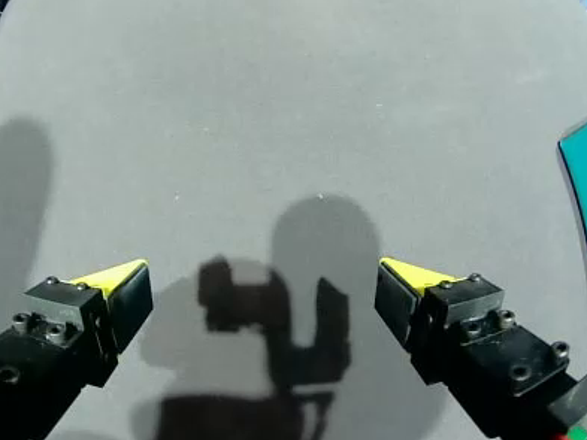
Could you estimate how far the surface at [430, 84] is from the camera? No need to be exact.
0.24 meters

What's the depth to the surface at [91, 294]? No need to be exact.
0.07 meters

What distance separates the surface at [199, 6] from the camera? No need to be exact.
0.24 meters

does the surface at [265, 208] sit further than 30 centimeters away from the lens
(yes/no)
no

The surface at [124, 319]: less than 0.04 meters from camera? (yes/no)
no

